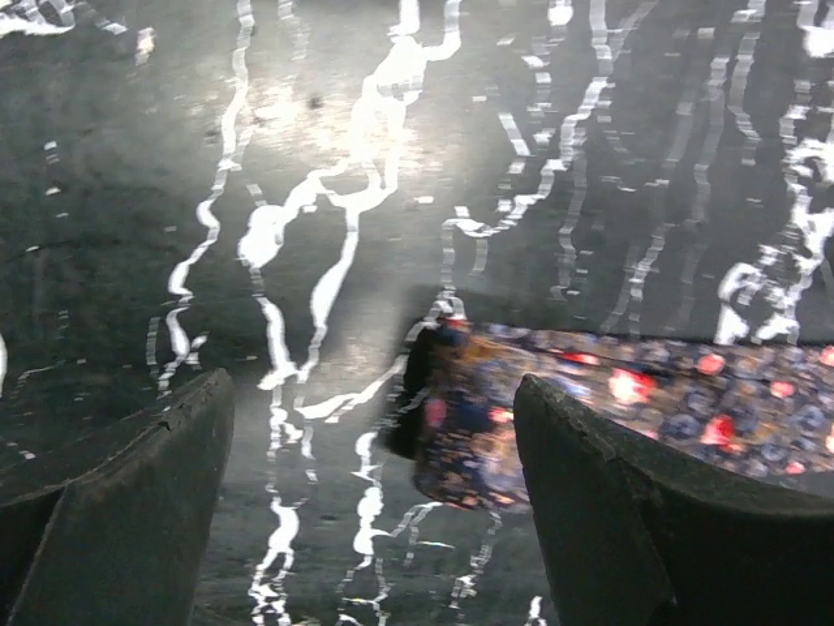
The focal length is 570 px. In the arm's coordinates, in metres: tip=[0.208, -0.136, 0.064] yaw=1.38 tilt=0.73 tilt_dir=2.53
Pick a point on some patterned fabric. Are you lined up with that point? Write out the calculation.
Patterned fabric: pixel (772, 410)
Going straight down, the gripper lands at: (322, 338)
Error right in the picture ≈ 0.222 m
Error up in the picture ≈ -0.053 m
Picture right, in the arm's axes = (cos(yaw), sin(yaw)) = (cos(1.38), sin(1.38)) = (0.190, 0.982)
Picture up, in the arm's axes = (-sin(yaw), cos(yaw)) = (-0.982, 0.190)
Move = error right × picture right + error up × picture up = 0.222 × (0.190, 0.982) + (-0.053) × (-0.982, 0.190) = (0.094, 0.208) m
Goal = tip + move = (0.208, -0.136) + (0.094, 0.208) = (0.302, 0.072) m
Distance to move = √(0.094² + 0.208²) = 0.228 m
Lined up (within 0.02 m)? 0.228 ≥ 0.02, so no
